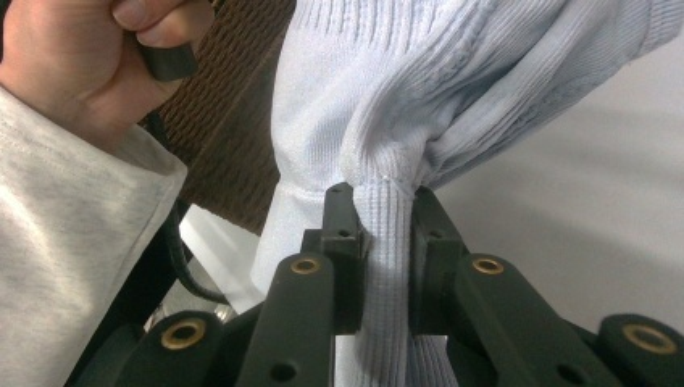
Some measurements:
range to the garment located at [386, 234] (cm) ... 8.4
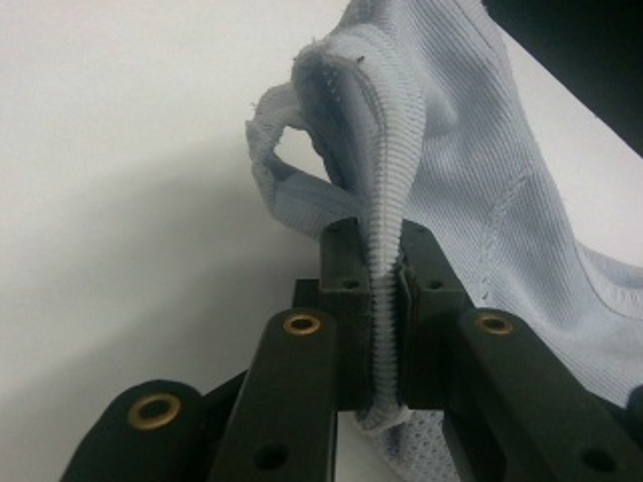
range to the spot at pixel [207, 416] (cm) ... 6.2
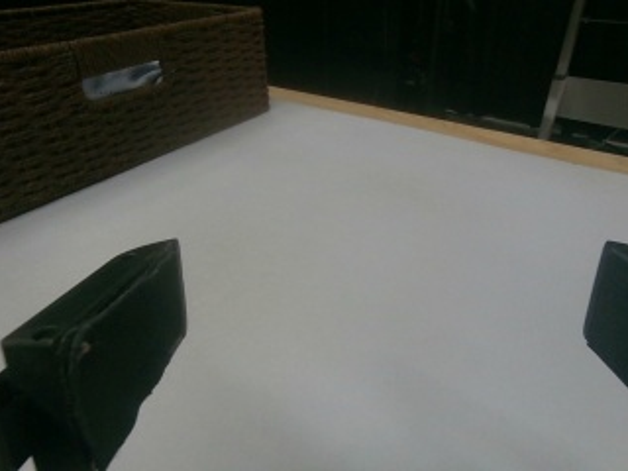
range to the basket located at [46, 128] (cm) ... 35.9
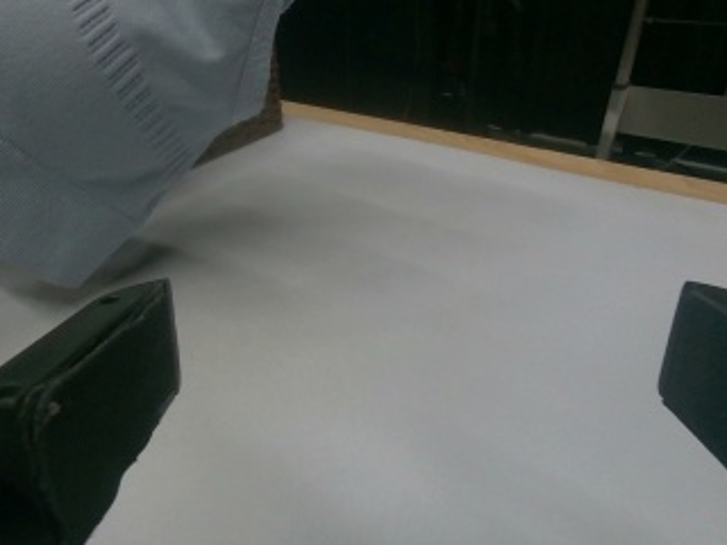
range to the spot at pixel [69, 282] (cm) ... 28.0
